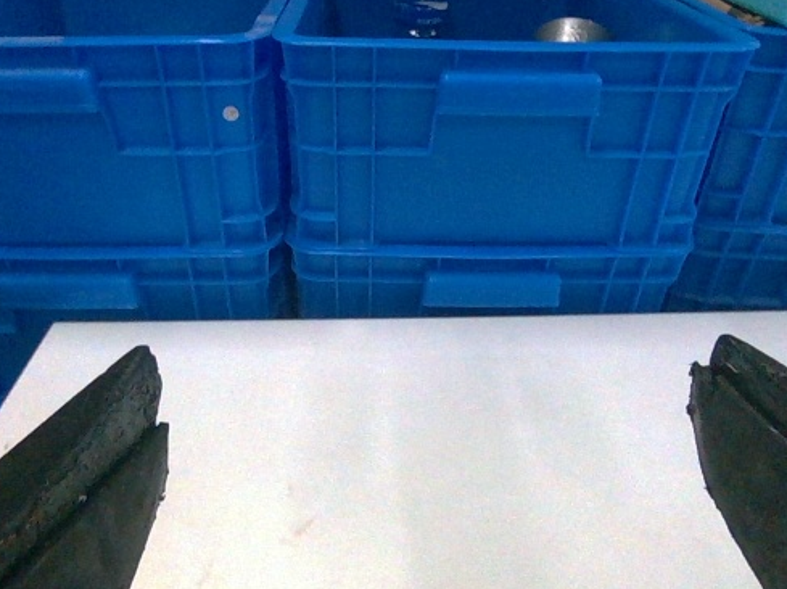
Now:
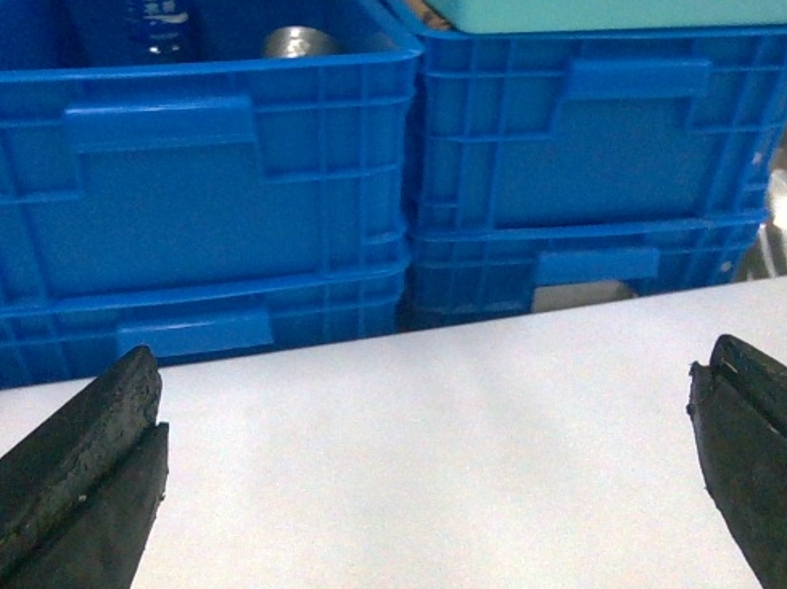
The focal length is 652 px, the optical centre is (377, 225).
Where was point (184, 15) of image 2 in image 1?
[446, 3]
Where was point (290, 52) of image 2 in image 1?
[568, 40]
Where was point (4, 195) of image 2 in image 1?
[364, 147]
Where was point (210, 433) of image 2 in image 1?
[519, 378]
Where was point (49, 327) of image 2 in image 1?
[367, 269]
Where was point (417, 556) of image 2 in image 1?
hidden
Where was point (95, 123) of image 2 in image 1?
[467, 88]
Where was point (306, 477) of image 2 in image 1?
[618, 427]
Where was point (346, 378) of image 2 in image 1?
[635, 347]
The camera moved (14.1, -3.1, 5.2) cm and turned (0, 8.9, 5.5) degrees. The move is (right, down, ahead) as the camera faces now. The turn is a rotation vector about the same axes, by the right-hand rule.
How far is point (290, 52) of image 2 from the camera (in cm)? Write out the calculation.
In image 1: (568, 40)
Lens distortion: small
With the camera's turn undone = (568, 40) rotated by (0, -8.9, -5.5) degrees = (444, 33)
Disparity in x = 444 - 290 = 154 px
Pixels from centre = 444 - 377 = 67 px
Depth = (focal length * move right - pixels from centre * move ahead) / disparity = (652 * 14.1 - 67 * 5.2) / 154 = (9193.2 - 348.4) / 154 = 8844.8 / 154 = 57.4 cm
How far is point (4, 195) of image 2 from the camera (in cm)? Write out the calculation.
In image 1: (364, 147)
Lens distortion: small
With the camera's turn undone = (364, 147) rotated by (0, -8.9, -5.5) degrees = (254, 152)
Disparity in x = 254 - 4 = 250 px
Pixels from centre = 254 - 377 = -123 px
Depth = (focal length * move right - pixels from centre * move ahead) / disparity = (652 * 14.1 - (-123) * 5.2) / 250 = (9193.2 - (-639.6)) / 250 = 9832.8 / 250 = 39.3 cm
